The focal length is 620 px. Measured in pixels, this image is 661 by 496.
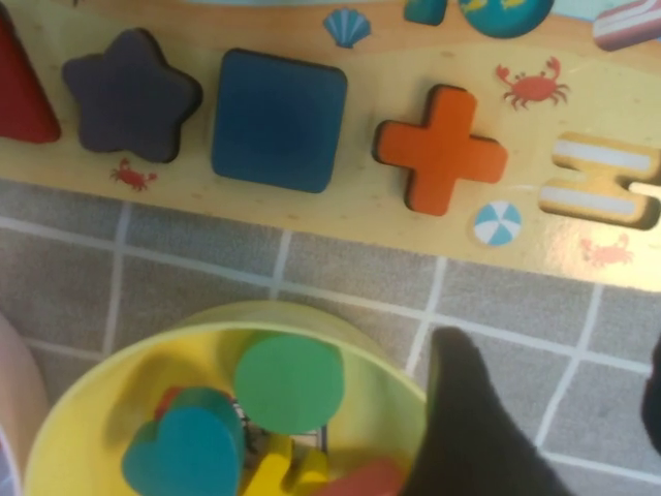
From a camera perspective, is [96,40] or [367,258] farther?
[367,258]

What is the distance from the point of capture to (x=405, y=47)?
169mm

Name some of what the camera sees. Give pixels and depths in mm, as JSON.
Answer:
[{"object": "board", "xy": [310, 212], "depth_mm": 183}, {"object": "yellow bowl", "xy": [350, 341], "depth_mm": 157}, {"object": "dark star", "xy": [130, 92], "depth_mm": 167}, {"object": "blue square", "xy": [278, 119], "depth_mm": 168}]

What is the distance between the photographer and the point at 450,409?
0.085 meters

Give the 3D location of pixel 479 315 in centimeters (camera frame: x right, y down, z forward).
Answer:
(4.9, 1.9, 19.5)

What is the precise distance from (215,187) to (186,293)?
0.036 meters

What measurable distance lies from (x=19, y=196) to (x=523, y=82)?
0.485 feet

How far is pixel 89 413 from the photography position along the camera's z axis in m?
0.181

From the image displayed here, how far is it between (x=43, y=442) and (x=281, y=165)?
0.094 meters

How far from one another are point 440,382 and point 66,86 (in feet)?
0.425

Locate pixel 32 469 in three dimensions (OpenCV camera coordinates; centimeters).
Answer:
(-7.3, 5.4, 15.9)

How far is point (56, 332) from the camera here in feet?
0.658

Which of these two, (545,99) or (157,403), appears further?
(157,403)

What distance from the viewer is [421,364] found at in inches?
7.92

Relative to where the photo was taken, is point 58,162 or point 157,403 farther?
point 157,403

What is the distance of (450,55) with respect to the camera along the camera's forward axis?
16.9 centimetres

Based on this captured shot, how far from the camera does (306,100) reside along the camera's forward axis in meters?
0.167

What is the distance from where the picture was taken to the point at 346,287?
0.193m
